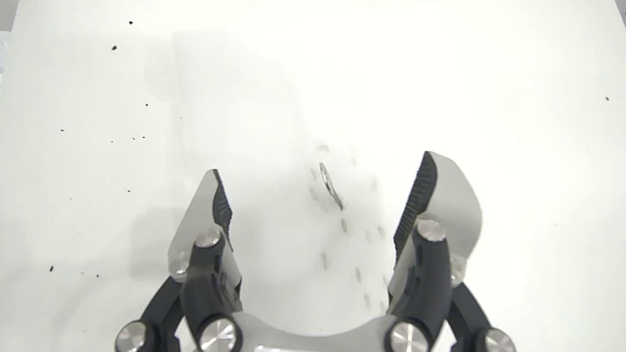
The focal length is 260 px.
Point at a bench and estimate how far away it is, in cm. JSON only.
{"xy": [441, 28], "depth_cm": 19.9}
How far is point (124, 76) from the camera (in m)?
0.156
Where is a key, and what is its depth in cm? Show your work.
Position in the image: (331, 188)
Edge pixels: (319, 163), (340, 209)
Size in pixels = √((340 − 319)² + (209 − 163)²) = 51 px
Real size ≈ 3.1 cm
Depth = focal length × real size ÷ size in pixels = 260 × 3.1 ÷ 51 = 15.8 cm
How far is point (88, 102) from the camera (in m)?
0.150
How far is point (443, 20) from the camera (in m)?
0.201
